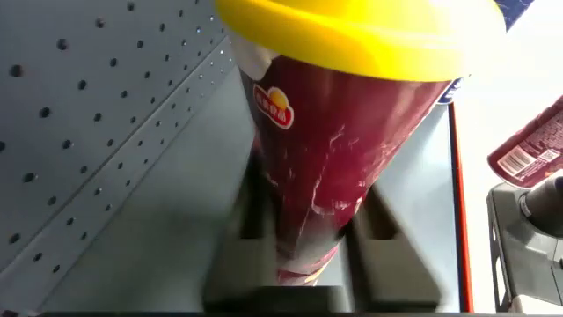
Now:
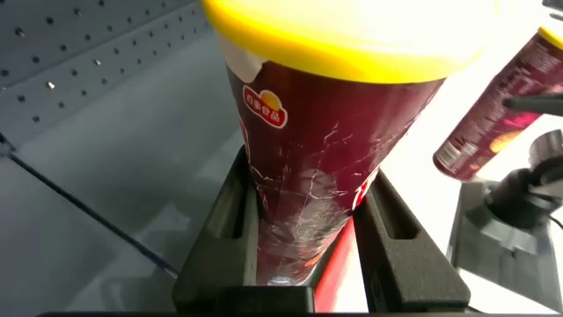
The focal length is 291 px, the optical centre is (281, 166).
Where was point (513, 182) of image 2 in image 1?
[550, 192]
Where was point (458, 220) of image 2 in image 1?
[499, 235]
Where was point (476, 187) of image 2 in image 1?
[508, 196]
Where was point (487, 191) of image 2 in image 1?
[522, 201]
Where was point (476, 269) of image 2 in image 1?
[534, 289]
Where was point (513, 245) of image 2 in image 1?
[559, 256]
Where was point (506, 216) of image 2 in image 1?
[548, 228]
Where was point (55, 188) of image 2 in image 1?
out of view
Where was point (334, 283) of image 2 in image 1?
out of view
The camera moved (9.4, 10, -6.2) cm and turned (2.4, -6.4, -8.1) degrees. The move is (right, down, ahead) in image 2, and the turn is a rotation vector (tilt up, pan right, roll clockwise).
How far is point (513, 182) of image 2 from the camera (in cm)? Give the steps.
In image 1: (550, 192)
Lens distortion: small
With the camera's turn undone = (550, 192) rotated by (-2.4, 6.4, 8.1) degrees = (612, 253)
Disparity in x = 612 − 513 = 99 px
Pixels from centre = 612 − 281 = 331 px
Depth = (focal length × move right − pixels from centre × move ahead) / disparity = (291 × 9.4 − 331 × (-6.2)) / 99 = (2735.4 − (-2052.2)) / 99 = 4787.6 / 99 = 48.4 cm
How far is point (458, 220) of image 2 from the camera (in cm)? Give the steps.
In image 1: (499, 235)
Lens distortion: small
With the camera's turn undone = (499, 235) rotated by (-2.4, 6.4, 8.1) degrees = (543, 291)
Disparity in x = 543 − 458 = 85 px
Pixels from centre = 543 − 281 = 262 px
Depth = (focal length × move right − pixels from centre × move ahead) / disparity = (291 × 9.4 − 262 × (-6.2)) / 85 = (2735.4 − (-1624.4)) / 85 = 4359.8 / 85 = 51.3 cm
